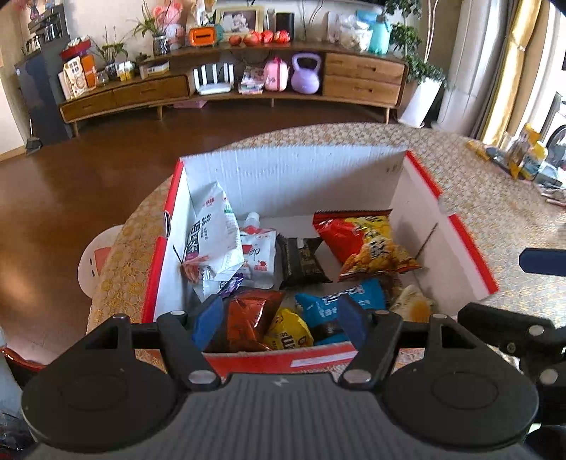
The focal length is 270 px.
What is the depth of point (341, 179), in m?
0.32
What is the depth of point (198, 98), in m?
1.50
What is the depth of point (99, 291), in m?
0.28
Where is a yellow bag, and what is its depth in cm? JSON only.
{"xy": [288, 333], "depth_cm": 21.0}
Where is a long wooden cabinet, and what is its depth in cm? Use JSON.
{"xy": [364, 78], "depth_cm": 134.5}
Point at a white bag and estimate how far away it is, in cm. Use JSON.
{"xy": [212, 234], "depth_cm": 26.3}
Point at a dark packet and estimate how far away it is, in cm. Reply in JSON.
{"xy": [302, 262], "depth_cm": 27.8}
